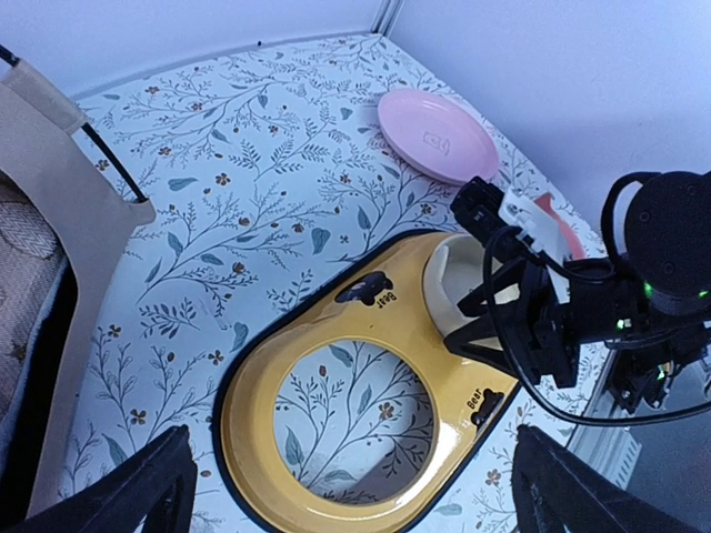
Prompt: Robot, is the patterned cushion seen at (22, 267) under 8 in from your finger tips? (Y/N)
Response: N

